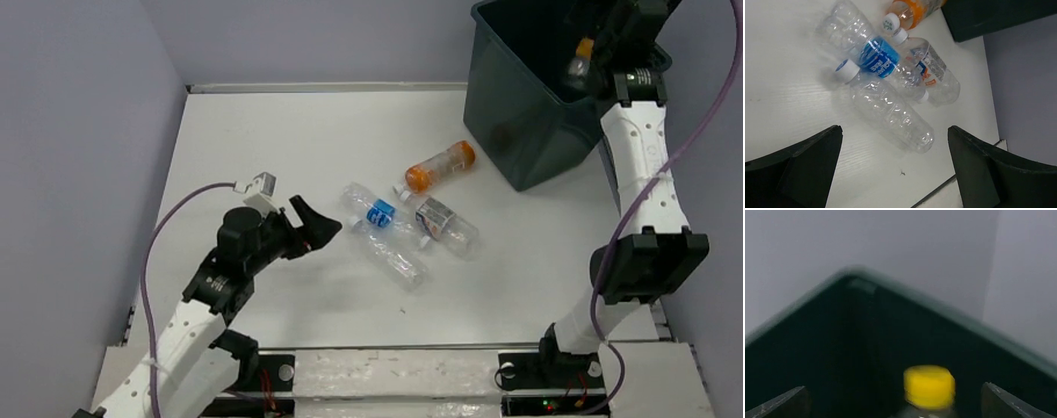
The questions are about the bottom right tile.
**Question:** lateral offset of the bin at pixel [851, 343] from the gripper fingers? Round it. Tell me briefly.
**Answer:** 0.07 metres to the left or so.

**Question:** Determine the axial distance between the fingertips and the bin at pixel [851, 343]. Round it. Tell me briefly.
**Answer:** Estimated 0.19 metres.

